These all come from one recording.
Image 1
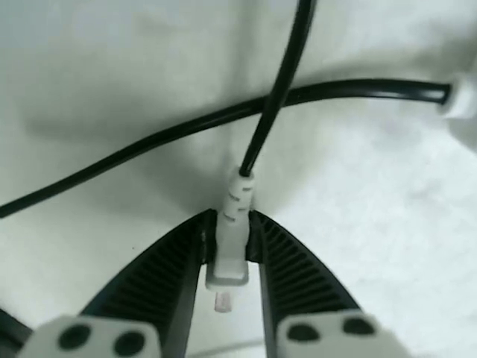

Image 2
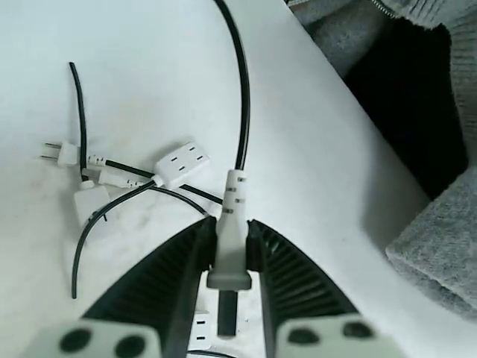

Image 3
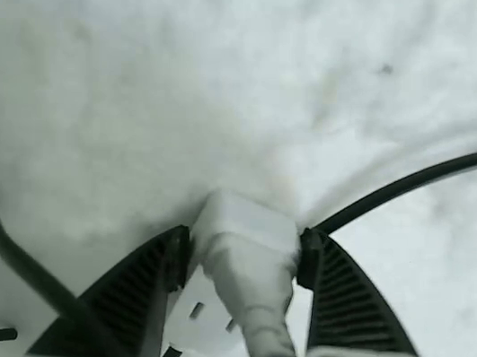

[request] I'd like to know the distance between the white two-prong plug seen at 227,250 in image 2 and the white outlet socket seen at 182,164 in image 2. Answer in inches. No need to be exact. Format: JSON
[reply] {"estimate_in": 9}
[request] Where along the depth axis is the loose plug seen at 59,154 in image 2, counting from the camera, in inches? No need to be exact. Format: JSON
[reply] {"estimate_in": 12}
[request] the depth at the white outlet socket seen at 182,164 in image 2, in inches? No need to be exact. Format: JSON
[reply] {"estimate_in": 13}
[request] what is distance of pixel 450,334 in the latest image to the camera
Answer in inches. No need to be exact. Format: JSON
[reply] {"estimate_in": 7}
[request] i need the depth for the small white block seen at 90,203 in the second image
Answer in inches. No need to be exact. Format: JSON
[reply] {"estimate_in": 12}
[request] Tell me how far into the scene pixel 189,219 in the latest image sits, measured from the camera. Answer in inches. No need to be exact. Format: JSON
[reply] {"estimate_in": 6}
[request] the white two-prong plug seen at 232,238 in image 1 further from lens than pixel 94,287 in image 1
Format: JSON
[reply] {"estimate": false}
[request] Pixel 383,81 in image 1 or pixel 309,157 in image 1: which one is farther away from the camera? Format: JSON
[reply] {"estimate": "pixel 309,157 in image 1"}
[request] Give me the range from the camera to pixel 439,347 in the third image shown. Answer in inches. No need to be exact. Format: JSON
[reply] {"estimate_in": 7}
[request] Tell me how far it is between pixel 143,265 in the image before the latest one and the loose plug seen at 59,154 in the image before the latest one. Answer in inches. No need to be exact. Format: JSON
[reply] {"estimate_in": 10}
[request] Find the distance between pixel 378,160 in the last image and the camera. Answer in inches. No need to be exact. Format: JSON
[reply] {"estimate_in": 6}
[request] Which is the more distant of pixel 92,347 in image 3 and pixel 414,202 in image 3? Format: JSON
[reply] {"estimate": "pixel 414,202 in image 3"}
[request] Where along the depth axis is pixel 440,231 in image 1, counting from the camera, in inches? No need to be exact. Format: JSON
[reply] {"estimate_in": 5}
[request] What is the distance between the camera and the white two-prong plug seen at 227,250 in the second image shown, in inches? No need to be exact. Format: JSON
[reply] {"estimate_in": 5}
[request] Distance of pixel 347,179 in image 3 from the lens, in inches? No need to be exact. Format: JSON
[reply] {"estimate_in": 6}
